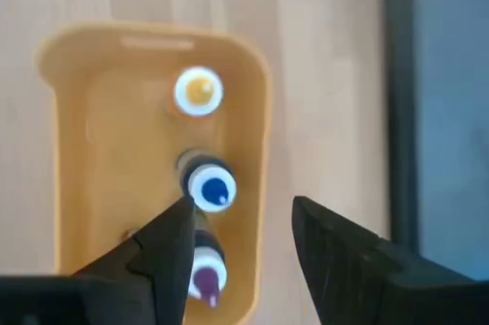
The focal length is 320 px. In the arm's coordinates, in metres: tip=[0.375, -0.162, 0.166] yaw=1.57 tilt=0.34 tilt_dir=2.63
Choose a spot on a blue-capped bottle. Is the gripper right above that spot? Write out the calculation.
Blue-capped bottle: at (206, 174)
Going straight down, the gripper lands at: (204, 186)
Error right in the picture ≈ 0.001 m
Error up in the picture ≈ 0.006 m
Picture right, in the arm's axes = (cos(yaw), sin(yaw)) = (cos(1.57), sin(1.57)) = (0.001, 1.000)
Picture up, in the arm's axes = (-sin(yaw), cos(yaw)) = (-1.000, 0.001)
Move = error right × picture right + error up × picture up = 0.001 × (0.001, 1.000) + 0.006 × (-1.000, 0.001) = (-0.006, 0.001) m
Goal = tip + move = (0.375, -0.162) + (-0.006, 0.001) = (0.369, -0.161) m
Length of the move = √((-0.006)² + 0.001²) = 0.006 m
Lined up (within 0.02 m)? 0.006 < 0.02, so yes
